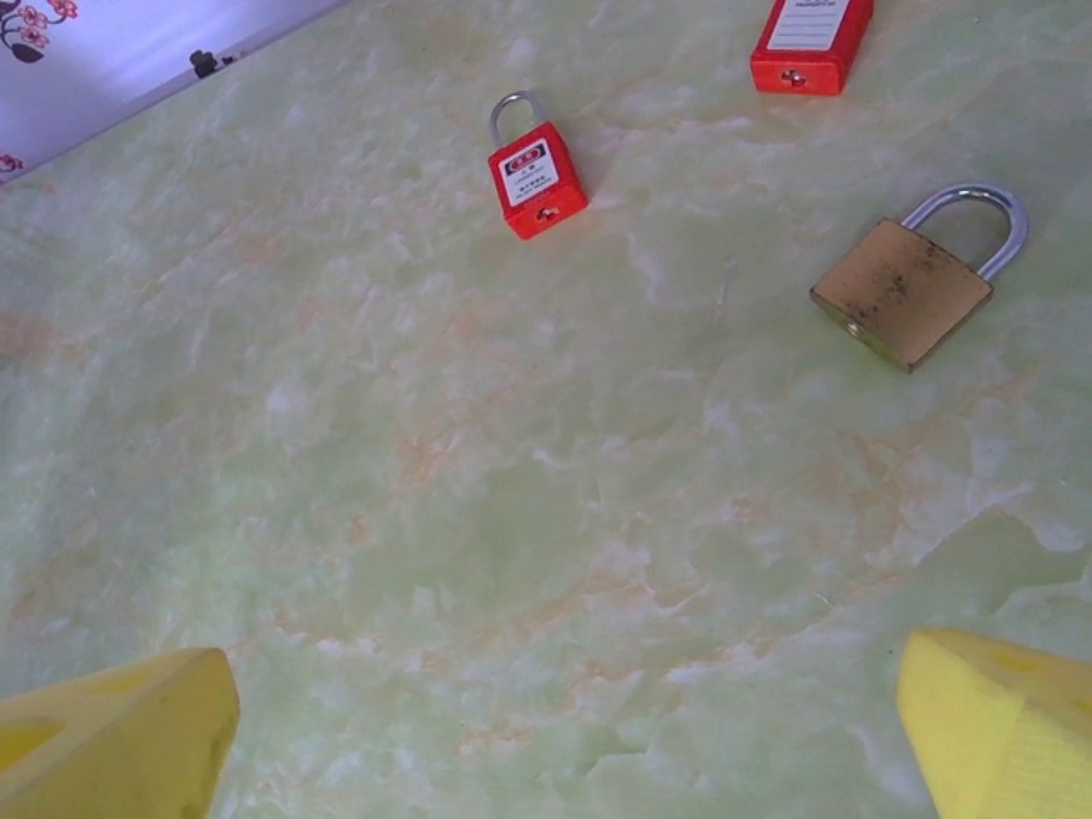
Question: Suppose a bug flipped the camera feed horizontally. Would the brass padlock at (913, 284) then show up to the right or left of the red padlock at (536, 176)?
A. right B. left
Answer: B. left

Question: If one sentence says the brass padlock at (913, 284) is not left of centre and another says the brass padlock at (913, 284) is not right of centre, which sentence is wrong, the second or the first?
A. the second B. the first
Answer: A. the second

